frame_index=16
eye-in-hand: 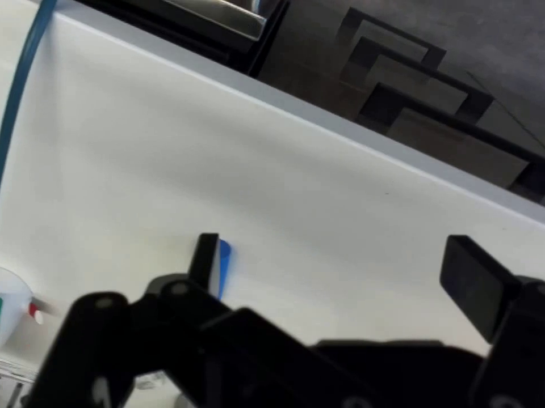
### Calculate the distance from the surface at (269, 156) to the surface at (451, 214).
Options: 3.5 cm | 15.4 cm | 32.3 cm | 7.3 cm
15.4 cm

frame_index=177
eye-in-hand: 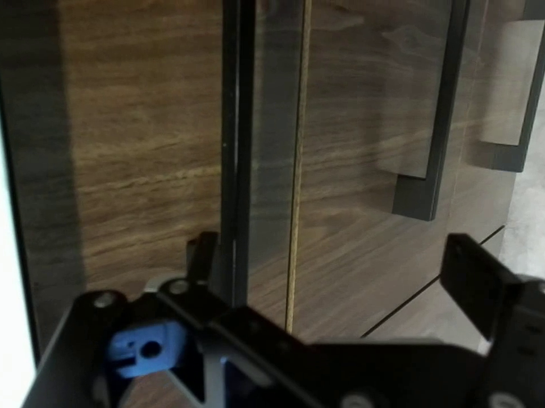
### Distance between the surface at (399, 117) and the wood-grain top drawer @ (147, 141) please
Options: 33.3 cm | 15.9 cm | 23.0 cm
23.0 cm

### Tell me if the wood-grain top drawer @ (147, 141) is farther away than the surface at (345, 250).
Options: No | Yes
No

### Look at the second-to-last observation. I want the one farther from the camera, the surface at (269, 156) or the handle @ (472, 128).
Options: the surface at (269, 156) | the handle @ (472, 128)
the handle @ (472, 128)

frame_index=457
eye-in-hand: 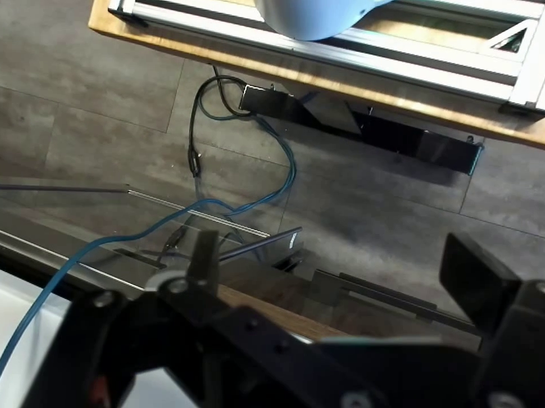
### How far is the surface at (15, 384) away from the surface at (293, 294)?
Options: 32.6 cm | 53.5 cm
32.6 cm

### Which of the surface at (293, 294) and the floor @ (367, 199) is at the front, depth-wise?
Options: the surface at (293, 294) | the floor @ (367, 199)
the surface at (293, 294)

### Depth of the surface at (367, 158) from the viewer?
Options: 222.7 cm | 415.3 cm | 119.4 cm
119.4 cm

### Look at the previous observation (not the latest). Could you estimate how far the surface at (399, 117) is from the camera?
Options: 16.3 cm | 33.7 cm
33.7 cm

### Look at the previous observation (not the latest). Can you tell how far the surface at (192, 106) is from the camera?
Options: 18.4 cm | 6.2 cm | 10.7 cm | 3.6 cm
18.4 cm

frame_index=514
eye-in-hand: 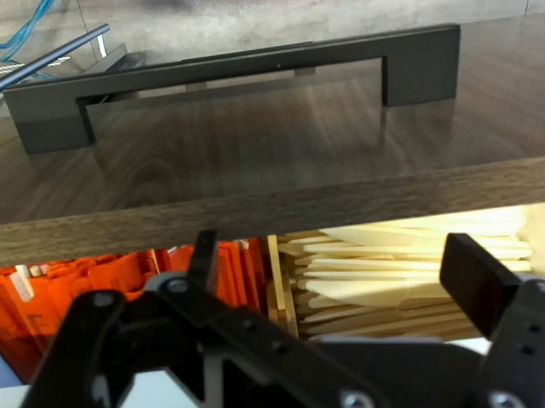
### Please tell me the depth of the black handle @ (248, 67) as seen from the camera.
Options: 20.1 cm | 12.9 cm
20.1 cm

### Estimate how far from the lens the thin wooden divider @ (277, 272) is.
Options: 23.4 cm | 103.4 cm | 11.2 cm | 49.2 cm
23.4 cm

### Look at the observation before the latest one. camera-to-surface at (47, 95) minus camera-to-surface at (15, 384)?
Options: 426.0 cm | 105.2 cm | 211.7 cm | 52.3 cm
105.2 cm

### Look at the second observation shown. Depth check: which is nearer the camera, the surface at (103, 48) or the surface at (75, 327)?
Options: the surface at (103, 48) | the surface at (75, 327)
the surface at (75, 327)

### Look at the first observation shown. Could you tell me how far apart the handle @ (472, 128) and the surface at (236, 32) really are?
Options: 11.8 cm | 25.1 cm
25.1 cm

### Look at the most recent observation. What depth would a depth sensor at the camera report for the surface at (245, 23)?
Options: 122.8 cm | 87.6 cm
87.6 cm

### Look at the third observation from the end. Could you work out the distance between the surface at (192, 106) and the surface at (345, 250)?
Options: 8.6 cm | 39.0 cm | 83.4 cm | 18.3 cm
18.3 cm

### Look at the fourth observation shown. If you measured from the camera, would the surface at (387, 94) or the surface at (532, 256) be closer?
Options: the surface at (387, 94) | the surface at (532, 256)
the surface at (387, 94)

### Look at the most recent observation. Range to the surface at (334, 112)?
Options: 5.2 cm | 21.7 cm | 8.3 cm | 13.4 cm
21.7 cm

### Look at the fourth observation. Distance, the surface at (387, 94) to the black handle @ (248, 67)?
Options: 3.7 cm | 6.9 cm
6.9 cm

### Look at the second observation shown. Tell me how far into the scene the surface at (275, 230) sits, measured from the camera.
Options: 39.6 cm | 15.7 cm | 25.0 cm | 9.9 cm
25.0 cm

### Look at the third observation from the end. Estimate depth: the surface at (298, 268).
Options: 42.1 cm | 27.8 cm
27.8 cm

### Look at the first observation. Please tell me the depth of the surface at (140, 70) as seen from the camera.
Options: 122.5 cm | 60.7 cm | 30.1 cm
30.1 cm

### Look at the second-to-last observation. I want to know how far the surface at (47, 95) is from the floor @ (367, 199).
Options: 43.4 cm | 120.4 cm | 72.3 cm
120.4 cm

